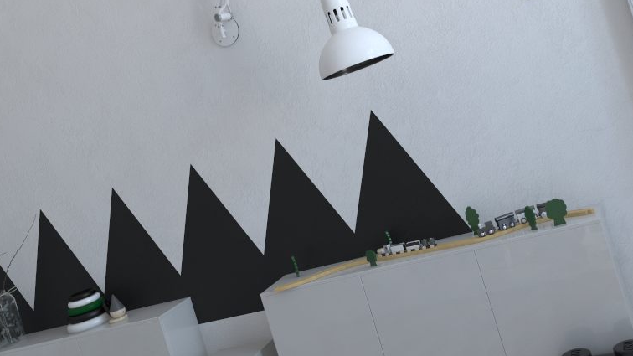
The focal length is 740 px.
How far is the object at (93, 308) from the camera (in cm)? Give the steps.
Opposite edges: (66, 326), (126, 310)
Actual size ≈ 20.4 cm
Apparent size = √((126 − 66)² + (326 − 310)²) = 62 px
Distance from the camera = focal length × actual size ÷ apparent size = 740 × 20.4 ÷ 62 = 243.5 cm
